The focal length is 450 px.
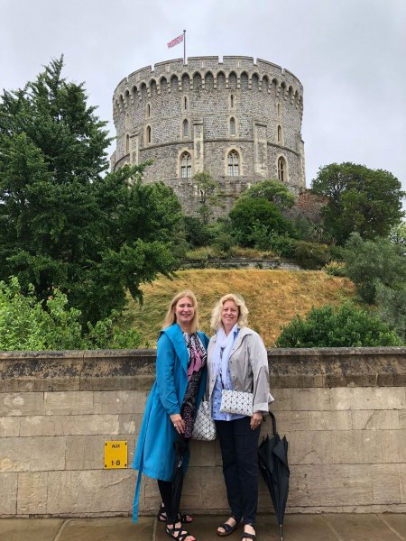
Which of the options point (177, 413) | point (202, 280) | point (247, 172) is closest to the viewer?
point (177, 413)

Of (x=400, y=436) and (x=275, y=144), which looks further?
(x=275, y=144)

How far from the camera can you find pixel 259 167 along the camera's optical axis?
157 feet

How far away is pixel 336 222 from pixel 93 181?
29.7m

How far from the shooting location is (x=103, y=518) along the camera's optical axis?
142 inches

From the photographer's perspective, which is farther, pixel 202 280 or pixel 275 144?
pixel 275 144

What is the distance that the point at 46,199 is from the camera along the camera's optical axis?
1170 cm

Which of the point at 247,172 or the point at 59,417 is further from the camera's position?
the point at 247,172

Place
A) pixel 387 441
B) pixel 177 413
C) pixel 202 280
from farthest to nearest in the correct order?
pixel 202 280
pixel 387 441
pixel 177 413

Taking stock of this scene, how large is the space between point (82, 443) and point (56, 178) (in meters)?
11.1

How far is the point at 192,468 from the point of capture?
3750 millimetres

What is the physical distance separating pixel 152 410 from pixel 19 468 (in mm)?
1311

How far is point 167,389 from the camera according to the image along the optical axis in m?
3.23

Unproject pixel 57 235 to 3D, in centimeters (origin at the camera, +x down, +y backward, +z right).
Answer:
(-91, -1177, -380)

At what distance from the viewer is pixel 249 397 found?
10.8 feet

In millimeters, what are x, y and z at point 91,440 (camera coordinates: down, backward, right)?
(1408, -3734, -922)

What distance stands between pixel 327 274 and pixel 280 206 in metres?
14.1

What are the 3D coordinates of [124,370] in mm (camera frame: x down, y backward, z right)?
(846, -3830, -670)

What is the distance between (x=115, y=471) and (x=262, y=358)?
1571 millimetres

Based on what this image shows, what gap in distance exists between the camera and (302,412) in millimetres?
3834

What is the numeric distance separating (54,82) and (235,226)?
24.2 metres

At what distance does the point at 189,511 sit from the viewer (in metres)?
3.69

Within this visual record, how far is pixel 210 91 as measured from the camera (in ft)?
160
